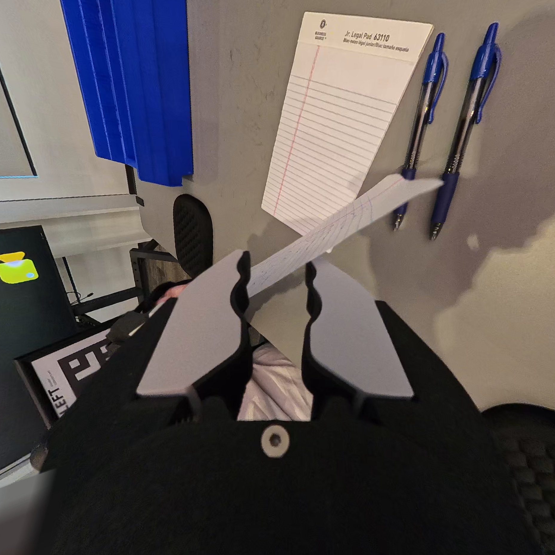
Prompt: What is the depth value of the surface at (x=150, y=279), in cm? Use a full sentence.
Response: The camera sees the surface at (x=150, y=279) at a depth of 321.4cm.

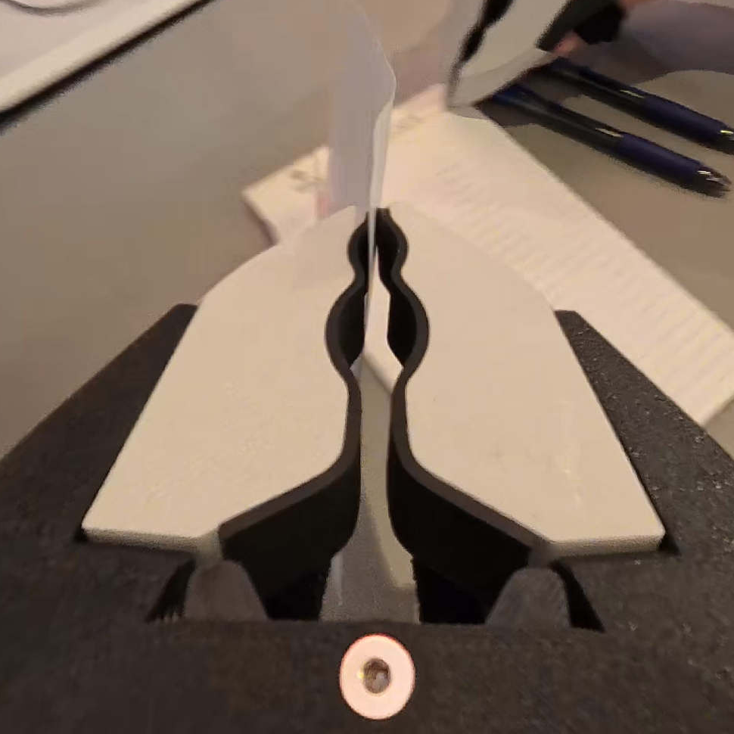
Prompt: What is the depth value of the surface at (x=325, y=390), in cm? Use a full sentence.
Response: The camera sees the surface at (x=325, y=390) at a depth of 8.3cm.

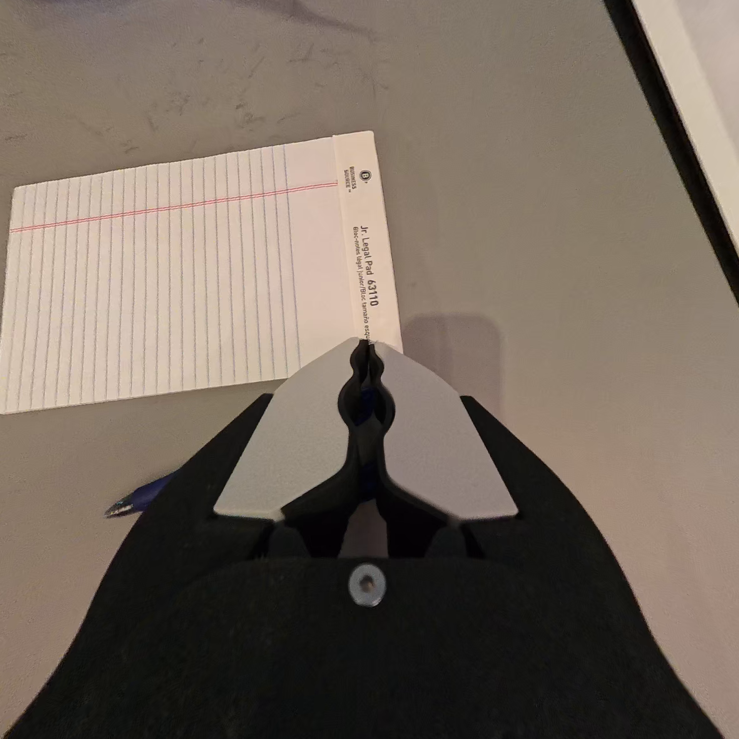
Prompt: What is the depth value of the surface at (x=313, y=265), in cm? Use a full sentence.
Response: The camera sees the surface at (x=313, y=265) at a depth of 15.9cm.

